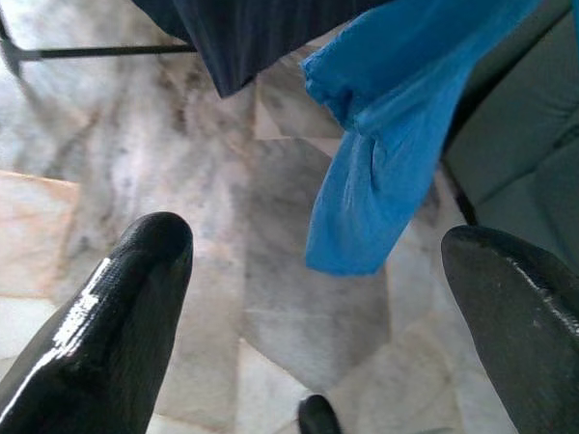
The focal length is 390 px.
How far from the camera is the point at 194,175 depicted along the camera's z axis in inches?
31.58

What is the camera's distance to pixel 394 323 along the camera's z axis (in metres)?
0.815

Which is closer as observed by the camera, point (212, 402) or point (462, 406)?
point (212, 402)

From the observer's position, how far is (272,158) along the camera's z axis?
34.52 inches

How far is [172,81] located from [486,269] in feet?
2.965

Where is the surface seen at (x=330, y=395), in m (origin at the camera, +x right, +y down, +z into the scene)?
(0.074, 0.323, 0.709)

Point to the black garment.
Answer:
(272,19)

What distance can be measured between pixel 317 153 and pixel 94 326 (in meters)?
0.883

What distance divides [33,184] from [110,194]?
5.03 inches

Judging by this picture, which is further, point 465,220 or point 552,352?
point 465,220

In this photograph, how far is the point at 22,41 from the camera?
0.798 meters

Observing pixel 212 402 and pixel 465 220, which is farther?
pixel 465 220

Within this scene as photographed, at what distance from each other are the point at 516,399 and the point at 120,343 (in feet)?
0.229

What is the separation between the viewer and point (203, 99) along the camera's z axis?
880 mm

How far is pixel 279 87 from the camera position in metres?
0.964

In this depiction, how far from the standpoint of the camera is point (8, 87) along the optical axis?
75.8cm

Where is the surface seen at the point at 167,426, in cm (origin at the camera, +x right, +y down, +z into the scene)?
(-18.9, 32.5, 61.2)

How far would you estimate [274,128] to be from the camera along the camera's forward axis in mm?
911
